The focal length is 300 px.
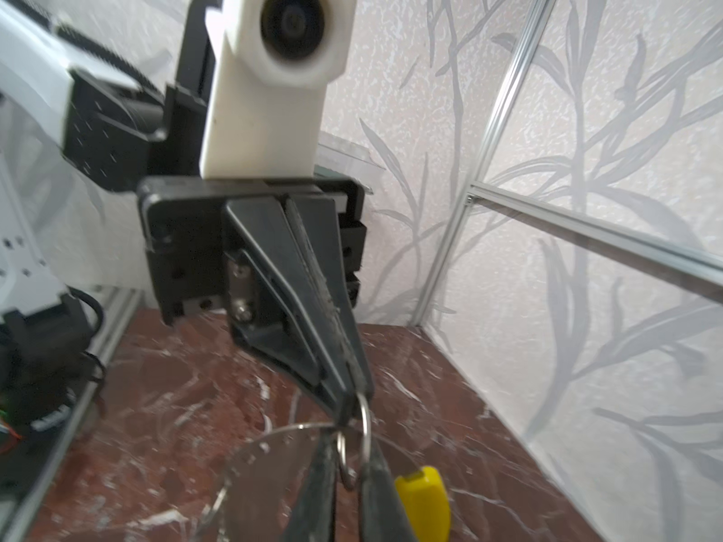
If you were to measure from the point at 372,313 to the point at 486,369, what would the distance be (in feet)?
1.06

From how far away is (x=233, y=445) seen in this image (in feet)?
1.33

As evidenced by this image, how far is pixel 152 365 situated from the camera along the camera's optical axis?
0.48 metres

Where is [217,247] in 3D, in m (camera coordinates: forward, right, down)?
(0.124, -0.060, -0.009)

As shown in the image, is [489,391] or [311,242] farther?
[489,391]

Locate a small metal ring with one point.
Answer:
[345,462]

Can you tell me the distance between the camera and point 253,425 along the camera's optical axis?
17.48 inches

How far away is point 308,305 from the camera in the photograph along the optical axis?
96 mm

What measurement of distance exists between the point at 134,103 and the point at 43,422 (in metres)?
0.38

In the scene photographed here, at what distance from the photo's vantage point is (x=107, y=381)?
426 millimetres

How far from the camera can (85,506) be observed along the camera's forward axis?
0.30 metres

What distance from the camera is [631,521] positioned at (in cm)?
48.0

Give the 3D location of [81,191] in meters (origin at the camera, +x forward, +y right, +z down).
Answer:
(0.538, -0.524, -0.139)

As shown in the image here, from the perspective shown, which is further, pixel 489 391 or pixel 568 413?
pixel 489 391

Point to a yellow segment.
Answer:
(424, 497)

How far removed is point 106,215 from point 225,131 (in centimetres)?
63.3

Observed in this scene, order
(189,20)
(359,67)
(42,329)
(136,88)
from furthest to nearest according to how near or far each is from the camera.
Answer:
(359,67), (42,329), (136,88), (189,20)

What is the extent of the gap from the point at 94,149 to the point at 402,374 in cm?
61.9

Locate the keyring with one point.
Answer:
(366, 434)

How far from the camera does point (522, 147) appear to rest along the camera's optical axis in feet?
2.37
